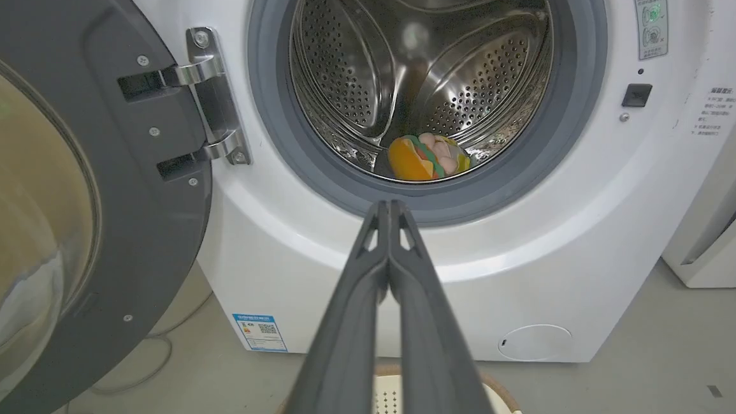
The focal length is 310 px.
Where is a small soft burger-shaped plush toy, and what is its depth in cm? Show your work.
Pixel: (427, 157)
Edge pixels: (389, 162), (463, 151)
Span in the image = √((463 - 389)² + (162 - 151)²) = 75 px
Physical span ≈ 14.7 cm
Depth = focal length × physical span / span in the image = 310 × 14.7 / 75 = 60.8 cm
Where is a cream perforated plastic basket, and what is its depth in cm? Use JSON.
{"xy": [387, 409], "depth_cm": 42.1}
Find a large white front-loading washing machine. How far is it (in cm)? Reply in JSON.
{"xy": [223, 88], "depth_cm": 31.1}
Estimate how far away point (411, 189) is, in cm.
44.8
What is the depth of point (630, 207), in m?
0.341
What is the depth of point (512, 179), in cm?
35.8
